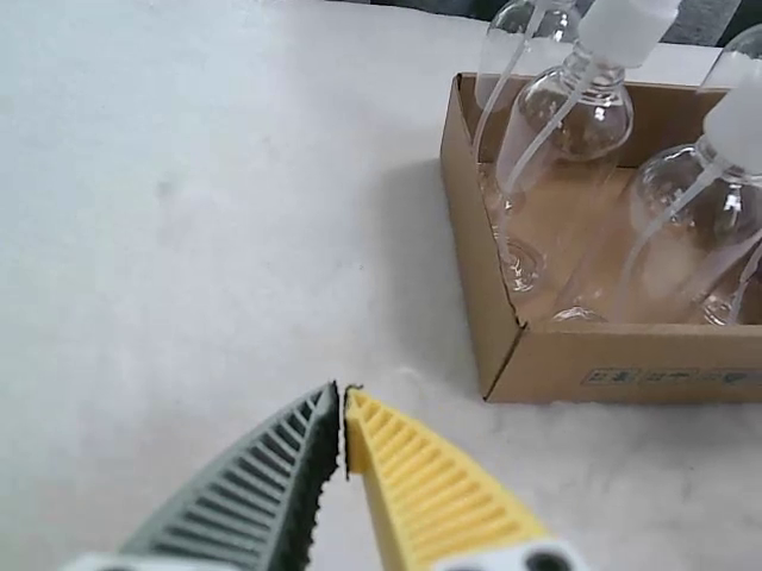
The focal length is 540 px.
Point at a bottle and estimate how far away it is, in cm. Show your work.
Position in the image: (684, 223)
Edge pixels: (633, 178), (731, 267)
Size in pixels = sqrt((731 - 633)^2 + (267 - 178)^2) = 132 px
True size ≈ 3.9 cm
Depth = focal length * true size / size in pixels = 540 * 3.9 / 132 = 16.0 cm
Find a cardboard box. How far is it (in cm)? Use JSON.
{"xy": [532, 359], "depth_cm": 18.1}
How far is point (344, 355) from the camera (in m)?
0.216
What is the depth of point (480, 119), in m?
0.245
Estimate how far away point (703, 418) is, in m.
0.209
